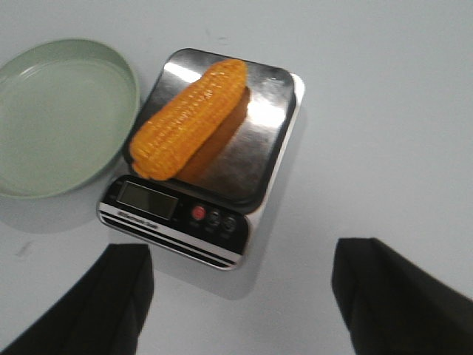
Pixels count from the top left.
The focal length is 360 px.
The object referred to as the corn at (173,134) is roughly 13.3 cm long.
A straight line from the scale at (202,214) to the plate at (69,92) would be 22.6 cm long.
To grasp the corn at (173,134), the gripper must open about 4.4 cm.
